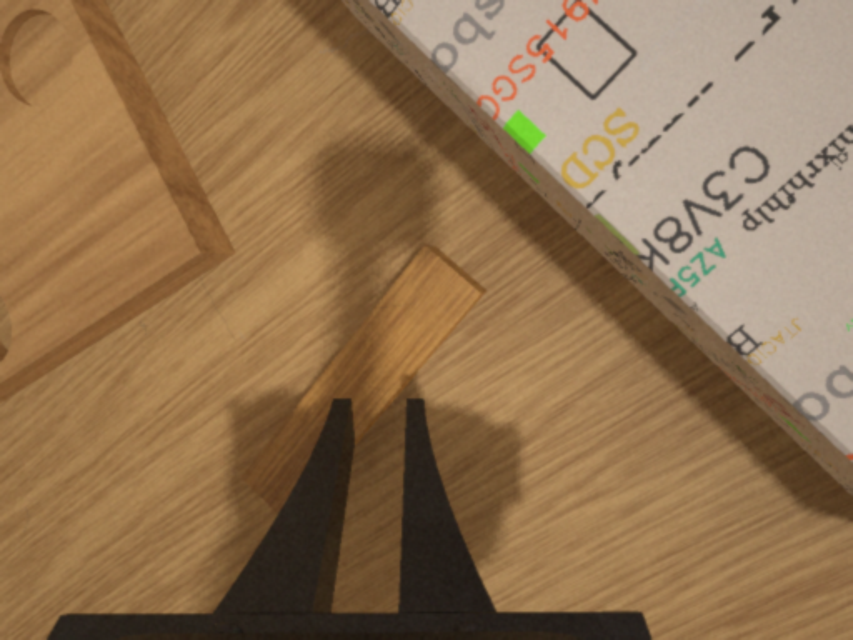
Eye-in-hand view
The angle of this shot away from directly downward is 16°.
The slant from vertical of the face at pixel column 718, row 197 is 90°.
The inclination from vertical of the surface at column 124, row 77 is 0°.
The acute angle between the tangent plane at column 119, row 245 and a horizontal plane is 0°.
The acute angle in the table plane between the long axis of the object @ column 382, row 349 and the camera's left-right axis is 50°.
